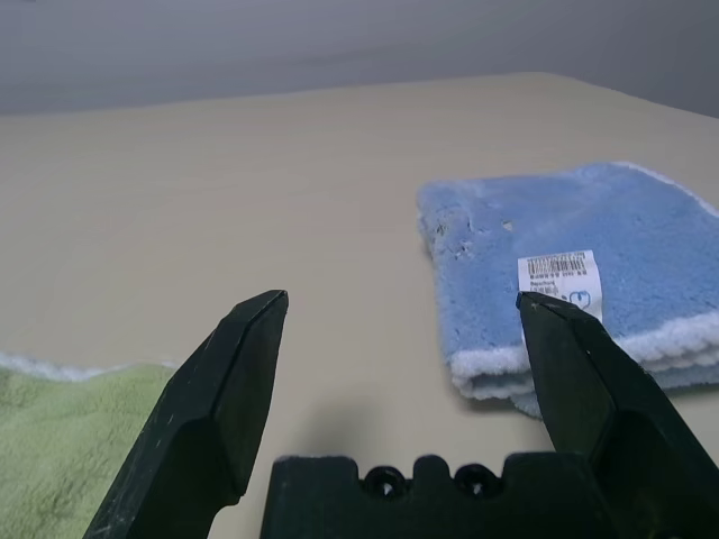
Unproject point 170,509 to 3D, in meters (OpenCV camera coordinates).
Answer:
(-0.028, 0.036, 0.067)

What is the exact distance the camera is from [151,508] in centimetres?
6.2

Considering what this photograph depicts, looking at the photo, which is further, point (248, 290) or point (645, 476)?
point (248, 290)

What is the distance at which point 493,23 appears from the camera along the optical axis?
660mm

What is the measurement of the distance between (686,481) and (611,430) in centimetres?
1.3

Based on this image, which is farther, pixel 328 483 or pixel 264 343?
pixel 264 343

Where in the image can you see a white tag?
[560, 276]

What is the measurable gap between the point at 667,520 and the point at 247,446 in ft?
0.237

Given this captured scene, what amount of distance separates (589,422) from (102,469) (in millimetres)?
128

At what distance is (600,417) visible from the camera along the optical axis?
78 millimetres

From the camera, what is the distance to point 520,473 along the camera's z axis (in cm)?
6.2

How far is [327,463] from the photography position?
6.5 centimetres

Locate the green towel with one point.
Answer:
(57, 427)

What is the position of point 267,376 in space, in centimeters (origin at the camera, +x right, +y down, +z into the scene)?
(-2.0, 2.4, 10.3)

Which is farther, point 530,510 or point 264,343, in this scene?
point 264,343

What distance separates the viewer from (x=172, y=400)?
0.250 feet

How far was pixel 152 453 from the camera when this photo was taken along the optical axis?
68mm

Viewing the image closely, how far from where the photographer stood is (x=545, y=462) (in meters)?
0.063
